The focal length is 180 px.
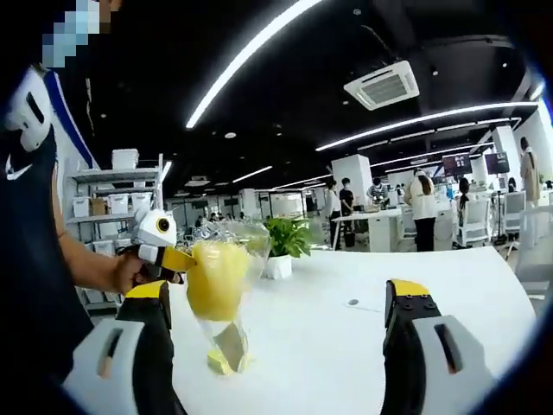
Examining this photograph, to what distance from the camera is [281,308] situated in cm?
58.0

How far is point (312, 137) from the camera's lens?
12.605ft

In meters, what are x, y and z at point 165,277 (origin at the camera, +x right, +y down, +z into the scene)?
(-0.158, 0.103, 0.205)

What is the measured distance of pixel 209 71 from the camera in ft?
5.37

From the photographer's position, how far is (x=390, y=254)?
0.89 meters

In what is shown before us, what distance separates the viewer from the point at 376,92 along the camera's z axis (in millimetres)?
1800

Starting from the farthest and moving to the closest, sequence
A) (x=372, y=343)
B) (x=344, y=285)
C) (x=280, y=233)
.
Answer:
(x=280, y=233)
(x=344, y=285)
(x=372, y=343)

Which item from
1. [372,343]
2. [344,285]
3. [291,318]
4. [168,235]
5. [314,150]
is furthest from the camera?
[314,150]

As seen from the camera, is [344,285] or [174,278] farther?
[344,285]

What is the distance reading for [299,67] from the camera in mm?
1728

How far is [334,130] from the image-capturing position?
3539 mm

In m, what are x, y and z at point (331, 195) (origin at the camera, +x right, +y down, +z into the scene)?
(1.143, -0.190, 3.795)

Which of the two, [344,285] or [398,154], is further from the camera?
[398,154]

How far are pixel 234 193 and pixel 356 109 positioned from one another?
4412mm

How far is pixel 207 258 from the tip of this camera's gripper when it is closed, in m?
0.08

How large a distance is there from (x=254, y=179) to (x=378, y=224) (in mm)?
3781

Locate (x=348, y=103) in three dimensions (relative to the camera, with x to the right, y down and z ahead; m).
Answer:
(1.160, -1.665, 2.500)

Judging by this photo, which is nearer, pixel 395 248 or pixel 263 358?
pixel 263 358

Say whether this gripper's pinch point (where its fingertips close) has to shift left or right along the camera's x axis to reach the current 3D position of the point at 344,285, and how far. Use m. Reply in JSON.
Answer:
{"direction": "right", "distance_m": 0.265}

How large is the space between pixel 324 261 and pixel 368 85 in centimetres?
207.5

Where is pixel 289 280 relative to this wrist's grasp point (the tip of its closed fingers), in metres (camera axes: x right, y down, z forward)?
(0.042, 0.314, 0.704)

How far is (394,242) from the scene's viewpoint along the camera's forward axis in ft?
9.17

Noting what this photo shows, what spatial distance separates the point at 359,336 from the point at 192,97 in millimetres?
2896

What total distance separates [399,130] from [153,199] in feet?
17.56

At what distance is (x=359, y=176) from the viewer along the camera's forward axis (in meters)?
5.07

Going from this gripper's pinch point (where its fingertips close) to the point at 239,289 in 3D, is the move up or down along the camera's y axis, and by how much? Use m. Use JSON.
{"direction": "down", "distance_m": 0.024}

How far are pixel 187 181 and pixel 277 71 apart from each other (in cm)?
444.3
